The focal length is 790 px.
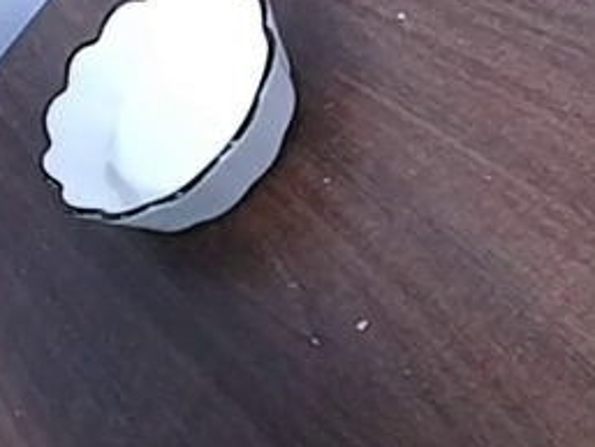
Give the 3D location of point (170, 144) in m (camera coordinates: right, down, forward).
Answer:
(-0.066, -0.041, 0.401)

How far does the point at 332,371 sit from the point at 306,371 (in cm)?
1.2

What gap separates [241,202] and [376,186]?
6.9cm

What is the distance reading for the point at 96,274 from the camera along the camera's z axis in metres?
0.401

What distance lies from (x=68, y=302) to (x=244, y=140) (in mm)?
142

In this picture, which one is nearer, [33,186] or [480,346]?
[480,346]

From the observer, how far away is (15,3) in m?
0.562

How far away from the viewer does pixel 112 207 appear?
37.6cm

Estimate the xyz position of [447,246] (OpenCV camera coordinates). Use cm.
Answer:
(6.0, 0.9, 31.1)

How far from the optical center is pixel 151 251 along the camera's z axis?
0.388m

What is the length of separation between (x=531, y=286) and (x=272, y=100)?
0.141 m

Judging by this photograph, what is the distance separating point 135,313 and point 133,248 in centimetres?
3.7

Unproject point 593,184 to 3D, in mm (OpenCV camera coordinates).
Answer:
(115, -15, 291)

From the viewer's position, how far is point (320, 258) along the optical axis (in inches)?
13.30

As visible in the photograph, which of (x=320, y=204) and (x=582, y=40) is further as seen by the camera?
(x=320, y=204)

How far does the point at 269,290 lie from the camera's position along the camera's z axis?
0.344 meters

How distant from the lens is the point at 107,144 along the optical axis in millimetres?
405

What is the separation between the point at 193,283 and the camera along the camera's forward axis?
0.366 meters

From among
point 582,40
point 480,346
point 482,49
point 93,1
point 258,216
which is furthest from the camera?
point 93,1

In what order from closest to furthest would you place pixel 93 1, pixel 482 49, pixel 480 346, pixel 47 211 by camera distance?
pixel 480 346 → pixel 482 49 → pixel 47 211 → pixel 93 1

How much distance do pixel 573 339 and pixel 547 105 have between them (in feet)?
0.328

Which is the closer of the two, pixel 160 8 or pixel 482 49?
pixel 482 49

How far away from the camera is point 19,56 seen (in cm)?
52.6
